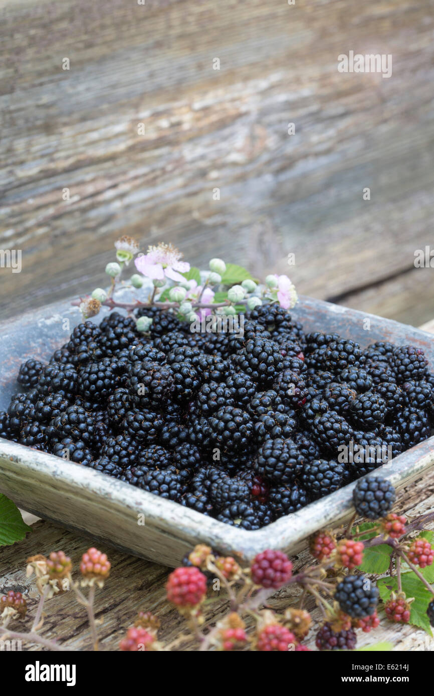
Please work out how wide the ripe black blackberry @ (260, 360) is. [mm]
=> 21 millimetres
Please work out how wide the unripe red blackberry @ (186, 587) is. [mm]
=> 16 millimetres
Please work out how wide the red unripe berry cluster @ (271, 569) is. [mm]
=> 16 millimetres
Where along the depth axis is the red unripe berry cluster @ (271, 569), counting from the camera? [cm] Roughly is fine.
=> 40 centimetres
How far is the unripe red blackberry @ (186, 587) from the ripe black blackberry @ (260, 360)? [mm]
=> 148 millimetres
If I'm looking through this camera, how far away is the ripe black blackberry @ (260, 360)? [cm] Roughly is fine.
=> 51 centimetres
